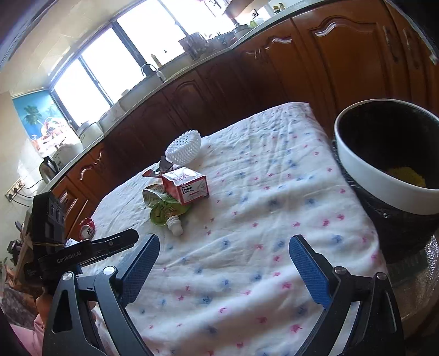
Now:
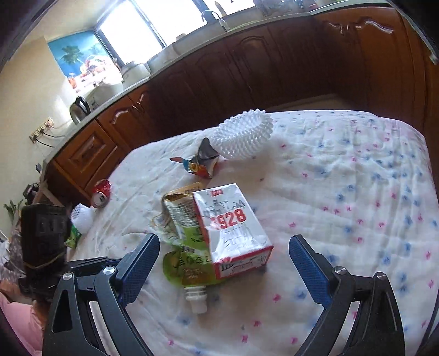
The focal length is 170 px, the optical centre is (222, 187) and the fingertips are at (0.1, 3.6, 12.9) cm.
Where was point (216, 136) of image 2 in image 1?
[168, 151]
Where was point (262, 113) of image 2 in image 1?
[192, 131]
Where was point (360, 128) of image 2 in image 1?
[255, 119]
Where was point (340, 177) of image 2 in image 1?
[241, 145]
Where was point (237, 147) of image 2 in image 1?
[182, 154]
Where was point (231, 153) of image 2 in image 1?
[179, 158]
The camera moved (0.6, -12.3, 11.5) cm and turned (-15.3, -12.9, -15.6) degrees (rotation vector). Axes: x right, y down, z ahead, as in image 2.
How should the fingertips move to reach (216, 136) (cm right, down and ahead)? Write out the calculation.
In image 1: (168, 151)
Lens distortion: small
Without the rotation = (168, 151) rotated by (15.3, 12.9, 15.6) degrees = (223, 93)
Disparity in y = 93 - 136 = -43 px
Pixels from centre = 93 - 187 = -94 px
Depth = (focal length * move down - pixels from centre * move ahead) / disparity = (170 * (-12.3) - (-94) * 11.5) / (-43) = (-2091 - (-1081)) / (-43) = -1010 / (-43) = 23.5 cm
Right of the camera ~ -0.9 cm
Down from the camera ~ -7.2 cm
From the fingertips = (right, down, depth) - fingertips = (-0.9, -7.2, 23.5) - (0.1, 3.6, 12.9) = (-1.0, -10.8, 10.6) cm
Between the fingers? no
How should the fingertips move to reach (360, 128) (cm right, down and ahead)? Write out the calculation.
In image 1: (255, 119)
Lens distortion: too large to triangulate
Depth ~ 16.7 cm
Right of the camera ~ 19.3 cm
Down from the camera ~ -8.2 cm
From the fingertips = (right, down, depth) - fingertips = (19.3, -8.2, 16.7) - (0.1, 3.6, 12.9) = (19.2, -11.8, 3.8) cm
Between the fingers? no
